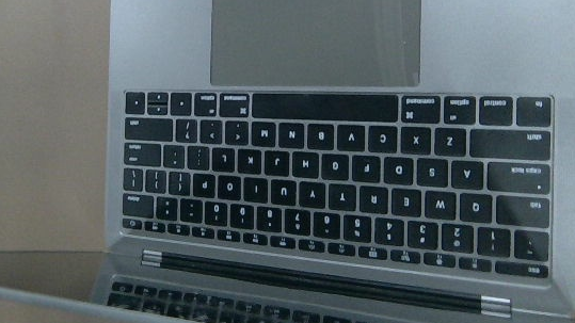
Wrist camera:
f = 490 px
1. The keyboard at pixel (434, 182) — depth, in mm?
296 millimeters
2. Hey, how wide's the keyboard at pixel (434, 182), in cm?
10.6 centimeters
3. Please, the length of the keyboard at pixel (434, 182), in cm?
28.1 centimeters
